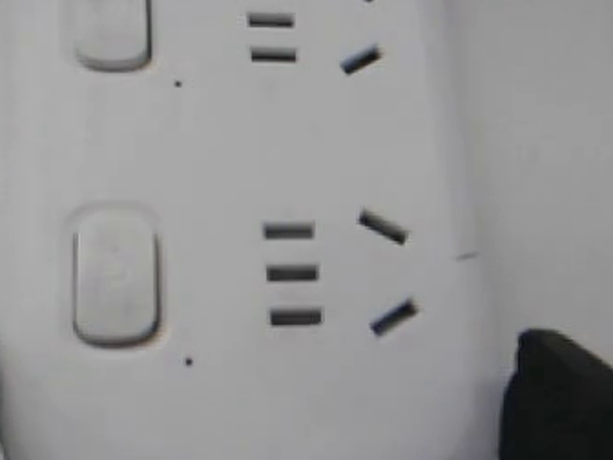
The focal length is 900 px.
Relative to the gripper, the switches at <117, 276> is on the left.
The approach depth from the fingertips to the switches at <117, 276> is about 1 cm.
